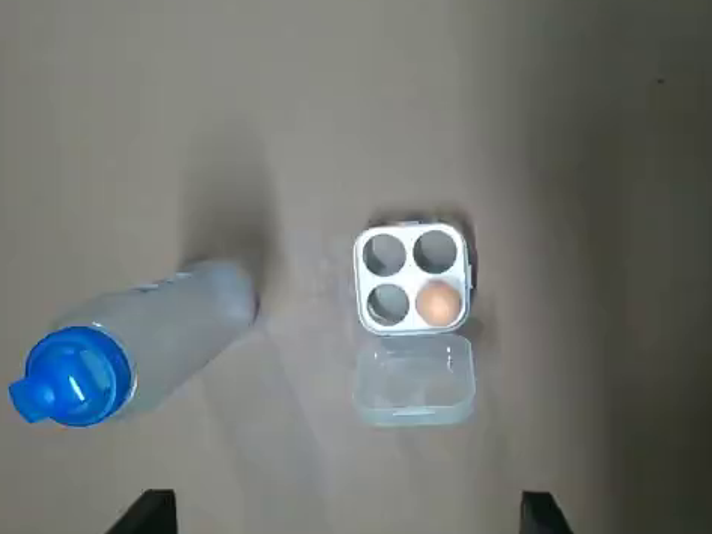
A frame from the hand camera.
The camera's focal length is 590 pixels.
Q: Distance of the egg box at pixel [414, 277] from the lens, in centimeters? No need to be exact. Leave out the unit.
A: 54
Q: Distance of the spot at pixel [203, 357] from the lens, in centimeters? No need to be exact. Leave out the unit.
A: 48
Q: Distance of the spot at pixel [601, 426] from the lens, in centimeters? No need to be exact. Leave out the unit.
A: 56
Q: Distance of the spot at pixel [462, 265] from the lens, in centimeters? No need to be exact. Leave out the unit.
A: 53
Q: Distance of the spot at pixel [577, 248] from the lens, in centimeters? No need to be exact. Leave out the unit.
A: 55
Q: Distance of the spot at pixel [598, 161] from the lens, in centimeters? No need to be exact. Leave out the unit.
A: 53
